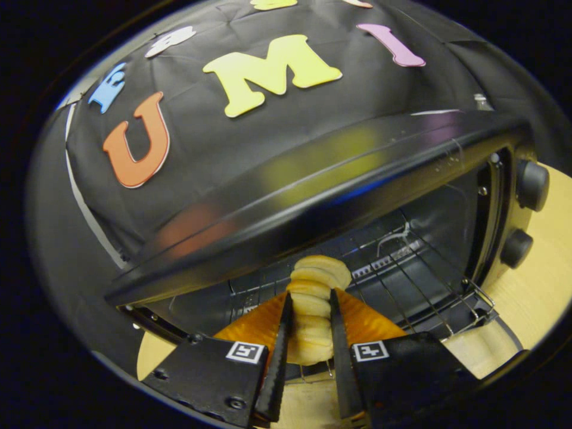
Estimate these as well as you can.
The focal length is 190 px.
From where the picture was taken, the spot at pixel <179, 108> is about 39.9 cm away.
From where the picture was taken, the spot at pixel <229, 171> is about 45.9 cm away.
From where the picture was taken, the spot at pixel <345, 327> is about 8.1 cm away.
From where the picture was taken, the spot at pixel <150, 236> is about 51.1 cm away.
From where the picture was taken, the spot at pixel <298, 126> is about 42.8 cm away.
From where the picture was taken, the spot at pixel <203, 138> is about 43.2 cm away.
